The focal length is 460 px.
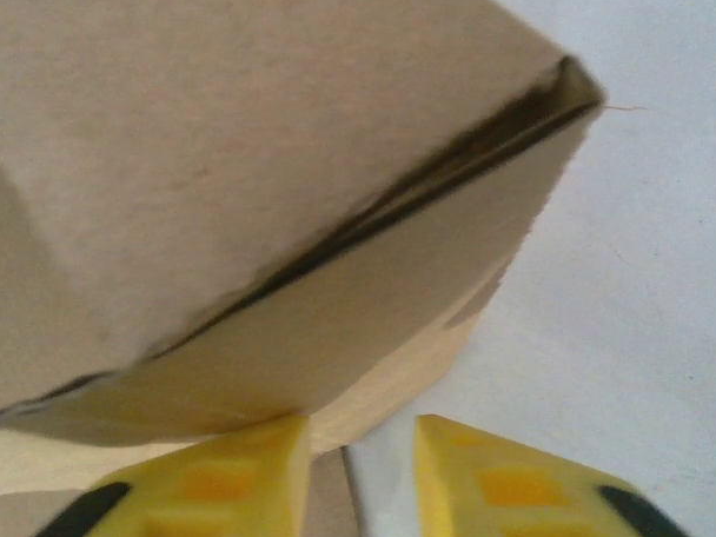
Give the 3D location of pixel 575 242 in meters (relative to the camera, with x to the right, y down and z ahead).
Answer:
(0.090, -0.011, 0.192)

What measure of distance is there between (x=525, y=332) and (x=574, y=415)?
0.035 meters

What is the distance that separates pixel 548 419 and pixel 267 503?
0.481 feet

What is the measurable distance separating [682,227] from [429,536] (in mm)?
170

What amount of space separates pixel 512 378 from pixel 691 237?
90mm

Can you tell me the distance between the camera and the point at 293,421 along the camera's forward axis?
8.5cm

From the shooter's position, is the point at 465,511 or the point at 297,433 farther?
the point at 297,433

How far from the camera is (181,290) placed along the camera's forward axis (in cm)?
5.0

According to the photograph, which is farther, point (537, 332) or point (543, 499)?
point (537, 332)

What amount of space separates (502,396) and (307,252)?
0.154 metres

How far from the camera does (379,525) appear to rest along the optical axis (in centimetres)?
18.0

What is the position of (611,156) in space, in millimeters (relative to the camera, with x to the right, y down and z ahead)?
(108, -48, 197)

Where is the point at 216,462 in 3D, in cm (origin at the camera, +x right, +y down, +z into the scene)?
(-2.2, 3.0, 7.0)

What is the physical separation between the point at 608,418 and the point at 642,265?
0.202 ft

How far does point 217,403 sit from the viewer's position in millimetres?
71

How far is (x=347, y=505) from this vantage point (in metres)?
0.183

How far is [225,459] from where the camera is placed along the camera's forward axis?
0.071 meters

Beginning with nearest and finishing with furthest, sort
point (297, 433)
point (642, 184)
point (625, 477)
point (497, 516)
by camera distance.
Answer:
point (497, 516)
point (297, 433)
point (625, 477)
point (642, 184)

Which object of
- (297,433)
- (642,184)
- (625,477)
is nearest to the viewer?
(297,433)

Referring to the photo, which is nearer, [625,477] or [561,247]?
[625,477]

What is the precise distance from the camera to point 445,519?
6.4 centimetres

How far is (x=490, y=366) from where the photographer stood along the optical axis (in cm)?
18.6

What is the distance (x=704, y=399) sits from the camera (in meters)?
0.168
